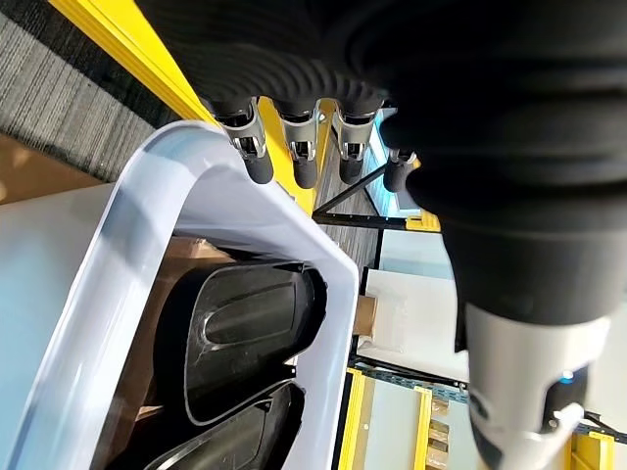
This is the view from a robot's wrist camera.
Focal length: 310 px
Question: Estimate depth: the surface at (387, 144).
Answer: Approx. 2.7 in.

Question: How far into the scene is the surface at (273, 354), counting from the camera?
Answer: Approx. 15.6 in.

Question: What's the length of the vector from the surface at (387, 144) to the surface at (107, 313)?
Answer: Approx. 6.0 in.

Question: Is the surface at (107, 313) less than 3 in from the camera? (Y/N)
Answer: N.

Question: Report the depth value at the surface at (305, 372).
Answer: Approx. 19.1 in.

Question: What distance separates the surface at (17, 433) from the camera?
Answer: Approx. 5.3 in.

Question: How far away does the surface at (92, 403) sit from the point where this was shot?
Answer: Approx. 5.6 in.

